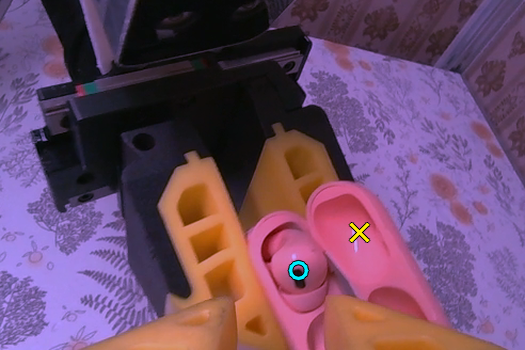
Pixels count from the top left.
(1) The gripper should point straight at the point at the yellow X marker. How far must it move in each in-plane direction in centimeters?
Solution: right by 2.3 and up by 0.2
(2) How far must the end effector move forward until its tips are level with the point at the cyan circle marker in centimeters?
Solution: 1.6
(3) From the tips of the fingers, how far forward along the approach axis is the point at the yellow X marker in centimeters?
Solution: 2.9
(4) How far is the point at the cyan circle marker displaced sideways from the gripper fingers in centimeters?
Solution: right by 0.5
